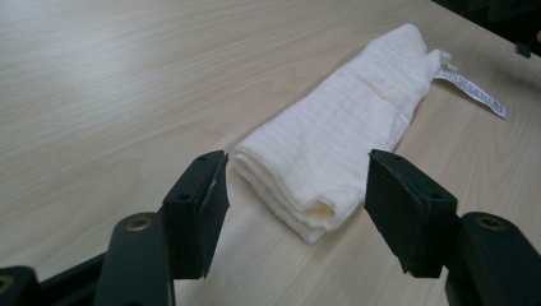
the surface at (519, 213) depth estimate:
21.1cm
the surface at (58, 208) distance from viewpoint:
13.8cm
distance from camera to the surface at (431, 225):
6.9cm
the surface at (157, 194) observed depth:
15.4cm
camera range to the surface at (269, 143):
16.1cm
depth separation the surface at (405, 171) to the surface at (72, 148):
7.5cm
